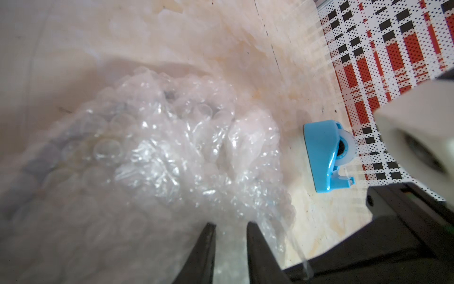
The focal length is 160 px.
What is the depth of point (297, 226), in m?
0.18
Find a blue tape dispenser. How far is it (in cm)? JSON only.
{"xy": [319, 157], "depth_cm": 23.2}
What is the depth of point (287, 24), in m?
0.28
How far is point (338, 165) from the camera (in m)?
0.24
